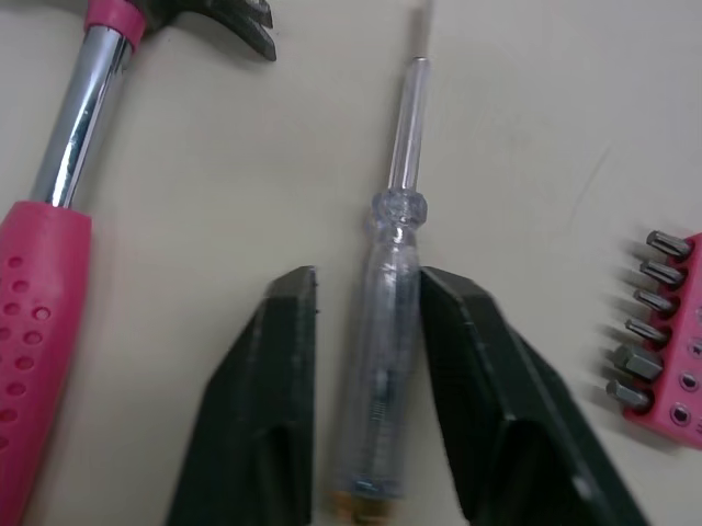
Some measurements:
the pink bit holder located at (x=663, y=373) observed depth - 9.4 cm
measured depth of the hammer located at (x=45, y=296) - 8.4 cm
camera depth of the spot at (x=644, y=341) - 10.1 cm
foreground pick, the spot at (x=650, y=256) vs the spot at (x=18, y=396) - the spot at (x=18, y=396)
the pink bit holder located at (x=663, y=373) to the spot at (x=400, y=272) straight line - 6.2 cm
measured depth of the spot at (x=135, y=295) - 9.6 cm
